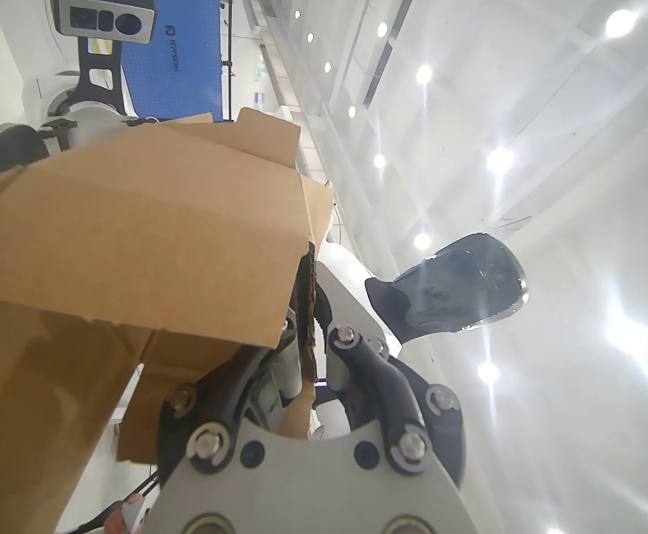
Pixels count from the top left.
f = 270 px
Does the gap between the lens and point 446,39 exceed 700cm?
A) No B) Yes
A
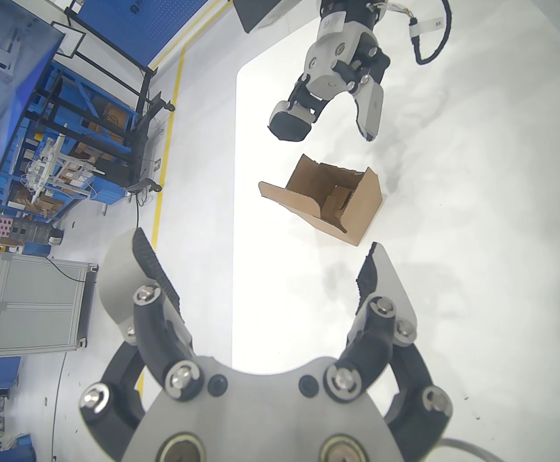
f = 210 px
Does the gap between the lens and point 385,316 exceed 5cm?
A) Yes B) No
A
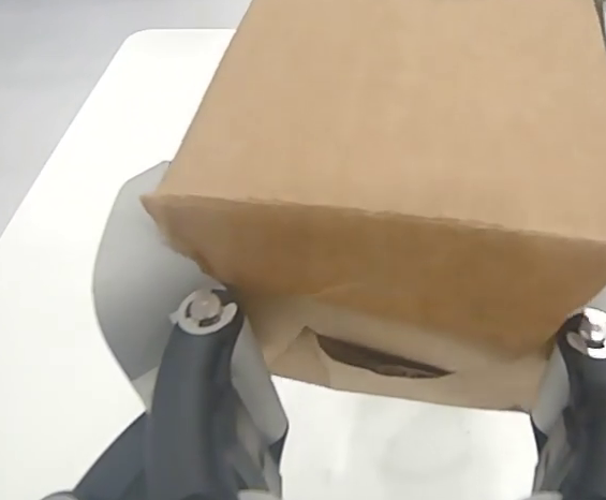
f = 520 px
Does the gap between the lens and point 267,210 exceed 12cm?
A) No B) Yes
A
